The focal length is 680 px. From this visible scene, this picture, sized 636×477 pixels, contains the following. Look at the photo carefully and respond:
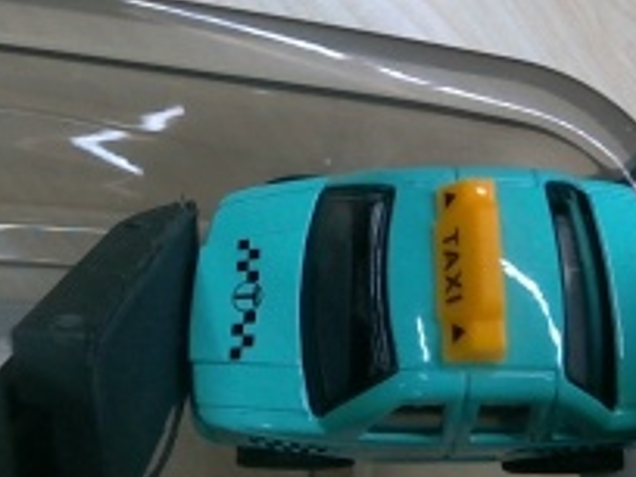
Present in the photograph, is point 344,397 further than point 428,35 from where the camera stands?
No

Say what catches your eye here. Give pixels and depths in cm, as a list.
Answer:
- toy taxi [425,313]: 7.0 cm

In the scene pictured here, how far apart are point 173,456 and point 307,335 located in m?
0.155

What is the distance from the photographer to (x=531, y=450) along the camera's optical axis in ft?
0.244

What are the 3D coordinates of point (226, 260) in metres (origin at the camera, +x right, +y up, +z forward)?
(-0.010, -0.002, 0.080)

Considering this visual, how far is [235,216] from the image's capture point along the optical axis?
0.268 feet

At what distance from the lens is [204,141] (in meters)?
0.219

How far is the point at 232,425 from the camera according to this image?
0.244ft

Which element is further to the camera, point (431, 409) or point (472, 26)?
point (472, 26)

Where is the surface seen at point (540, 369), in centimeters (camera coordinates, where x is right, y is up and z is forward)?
(2.3, -1.3, 6.8)

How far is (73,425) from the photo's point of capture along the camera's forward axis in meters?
0.064

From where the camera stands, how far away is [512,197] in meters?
0.074

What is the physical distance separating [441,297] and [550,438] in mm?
19

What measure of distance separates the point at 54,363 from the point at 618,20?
0.259 metres

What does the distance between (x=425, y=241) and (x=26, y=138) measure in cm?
17.1

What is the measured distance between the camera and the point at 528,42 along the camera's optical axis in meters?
0.246

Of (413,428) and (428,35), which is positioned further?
(428,35)

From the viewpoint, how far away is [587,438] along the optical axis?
71 millimetres
